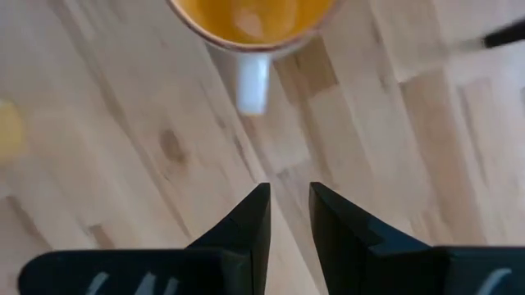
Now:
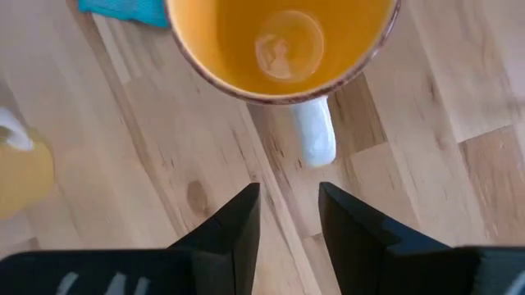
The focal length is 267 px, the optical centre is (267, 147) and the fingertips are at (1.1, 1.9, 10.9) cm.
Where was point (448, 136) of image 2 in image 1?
[390, 78]
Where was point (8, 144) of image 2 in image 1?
out of view
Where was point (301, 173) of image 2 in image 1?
[264, 118]
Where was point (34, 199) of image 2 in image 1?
[6, 157]
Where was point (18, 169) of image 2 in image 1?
out of view
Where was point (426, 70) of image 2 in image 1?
[371, 18]
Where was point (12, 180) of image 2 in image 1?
out of view
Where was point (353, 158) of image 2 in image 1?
[309, 102]
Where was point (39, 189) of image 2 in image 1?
[11, 147]
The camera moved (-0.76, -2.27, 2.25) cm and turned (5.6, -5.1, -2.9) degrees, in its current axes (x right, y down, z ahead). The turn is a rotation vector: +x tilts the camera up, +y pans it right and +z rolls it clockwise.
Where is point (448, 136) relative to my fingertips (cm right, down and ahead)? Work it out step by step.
Match in image 1: (390, 78)
Lens distortion: small
Corrected for the turn = (390, 78) rotated by (-5.6, 5.1, 2.9) degrees = (420, 110)
Parallax in x = 420 - 448 = -28 px
Pixels from centre = 420 - 267 = 153 px
Depth = (focal length × move right - pixels from centre × move ahead) / parallax = (267 × (-0.76) - 153 × 2.25) / (-28) = (-202.92 - 344.25) / (-28) = -547.17 / (-28) = 19.5 cm
Right of the camera = (x - centre x) × depth / focal length = (448 - 267) × 19.5 / 267 = 13.2 cm
Down from the camera = (y - centre y) × depth / focal length = (136 - 147) × 19.5 / 267 = -0.8 cm
From the fingertips = (right, down, depth) - fingertips = (13.2, -0.8, 19.5) - (1.1, 1.9, 10.9) = (12.1, -2.7, 8.6) cm
Is that point where the fingertips would close? no
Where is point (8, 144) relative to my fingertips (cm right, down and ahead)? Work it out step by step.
Match in image 1: out of view, so can't triangulate
Depth ≈ 19.1 cm
Right of the camera ≈ -18.8 cm
Down from the camera ≈ -0.2 cm
From the fingertips = (right, down, depth) - fingertips = (-18.8, -0.2, 19.1) - (1.1, 1.9, 10.9) = (-19.9, -2.1, 8.2) cm
Is that point where the fingertips would close? no
